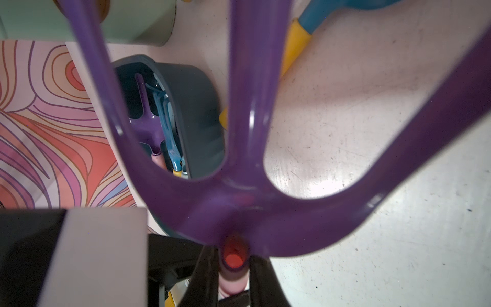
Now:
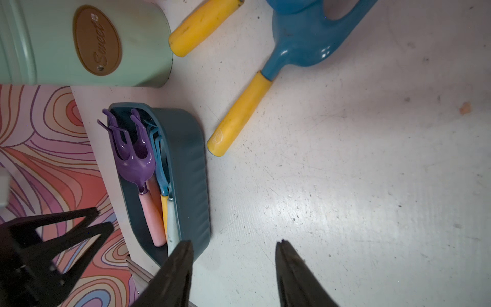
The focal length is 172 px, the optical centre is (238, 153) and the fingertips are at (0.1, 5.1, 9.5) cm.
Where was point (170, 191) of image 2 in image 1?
[183, 164]
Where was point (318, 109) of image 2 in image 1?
[374, 77]
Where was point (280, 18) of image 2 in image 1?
out of view
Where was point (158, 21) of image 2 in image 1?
out of view
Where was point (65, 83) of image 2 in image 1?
[55, 40]
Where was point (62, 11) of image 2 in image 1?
out of view
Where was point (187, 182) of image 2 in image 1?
[200, 155]
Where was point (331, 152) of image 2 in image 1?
[382, 136]
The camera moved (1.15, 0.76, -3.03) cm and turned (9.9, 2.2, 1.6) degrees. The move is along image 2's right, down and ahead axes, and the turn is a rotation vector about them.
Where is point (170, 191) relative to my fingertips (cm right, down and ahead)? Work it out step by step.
In image 1: (183, 164)
Lens distortion: small
Without the rotation = (183, 164) rotated by (-9.9, -2.2, -1.6) degrees = (175, 197)
Disparity in y = 197 - 191 = 6 px, too small to triangulate
Depth by eye ~ 26.6 cm
Right of the camera ~ -10.4 cm
Down from the camera ~ 5.5 cm
From the fingertips = (right, down, depth) - fingertips = (-10.4, 5.5, 26.6) - (0.1, 5.1, 9.5) = (-10.5, 0.4, 17.1) cm
Would closing now pinch that exact spot? no
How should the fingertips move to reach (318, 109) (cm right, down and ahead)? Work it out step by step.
In image 1: (374, 77)
Lens distortion: small
Without the rotation = (374, 77) rotated by (-9.9, -2.2, -1.6) degrees = (355, 109)
Disparity in x = 355 - 318 = 37 px
Pixels from centre = 355 - 238 = 117 px
Depth = (focal length * move right - pixels from centre * move ahead) / disparity = (172 * 1.15 - 117 * (-3.03)) / 37 = (197.8 - (-354.51)) / 37 = 552.31 / 37 = 14.9 cm
Right of the camera ~ 7.0 cm
Down from the camera ~ -3.5 cm
From the fingertips = (right, down, depth) - fingertips = (7.0, -3.5, 14.9) - (0.1, 5.1, 9.5) = (6.9, -8.6, 5.4) cm
Would closing now pinch that exact spot? no
